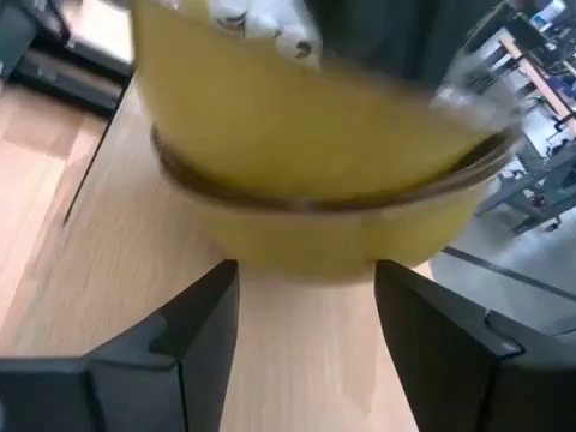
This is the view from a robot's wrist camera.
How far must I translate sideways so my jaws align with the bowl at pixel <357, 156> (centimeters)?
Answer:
right by 1.0 centimeters
